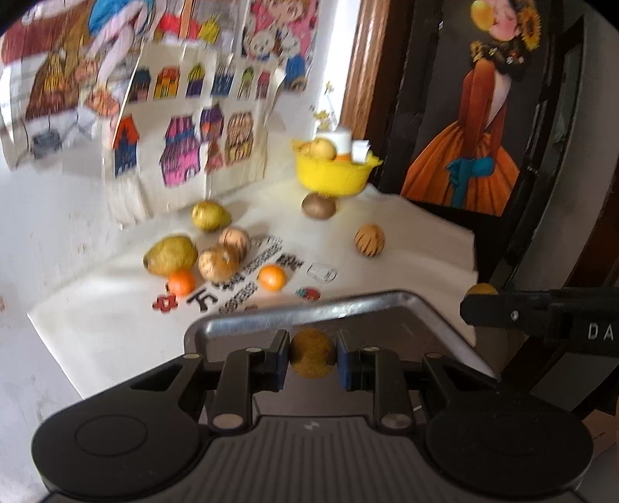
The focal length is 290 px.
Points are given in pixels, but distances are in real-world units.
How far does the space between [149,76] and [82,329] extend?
32.2 centimetres

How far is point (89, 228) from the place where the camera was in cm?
29.8

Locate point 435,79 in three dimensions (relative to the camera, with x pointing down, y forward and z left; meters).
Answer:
(-0.637, 0.746, -0.415)

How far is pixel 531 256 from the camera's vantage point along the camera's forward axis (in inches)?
53.05

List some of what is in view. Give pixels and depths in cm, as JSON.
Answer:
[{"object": "yellow bowl", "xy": [332, 175], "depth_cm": 59.0}, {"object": "striped fruit", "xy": [370, 240], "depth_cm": 44.4}, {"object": "metal tray", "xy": [309, 309], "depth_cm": 32.6}, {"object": "round brown fruit", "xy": [312, 357], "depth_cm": 13.4}]

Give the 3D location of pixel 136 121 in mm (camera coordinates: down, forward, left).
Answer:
(-195, 291, 232)

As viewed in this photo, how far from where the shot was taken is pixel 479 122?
33.58 inches

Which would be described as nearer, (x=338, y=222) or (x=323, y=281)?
(x=323, y=281)

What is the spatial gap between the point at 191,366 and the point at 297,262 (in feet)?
1.11

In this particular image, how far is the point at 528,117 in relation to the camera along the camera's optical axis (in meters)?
0.84

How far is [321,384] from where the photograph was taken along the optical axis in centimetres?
25.8

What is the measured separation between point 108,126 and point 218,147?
0.22 m

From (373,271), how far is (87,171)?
43.3cm

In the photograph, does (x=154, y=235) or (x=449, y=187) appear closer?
(x=154, y=235)

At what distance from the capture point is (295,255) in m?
0.44

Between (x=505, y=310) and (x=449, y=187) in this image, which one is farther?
(x=449, y=187)

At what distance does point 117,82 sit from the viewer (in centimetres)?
23.6

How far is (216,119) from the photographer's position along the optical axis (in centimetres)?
41.7
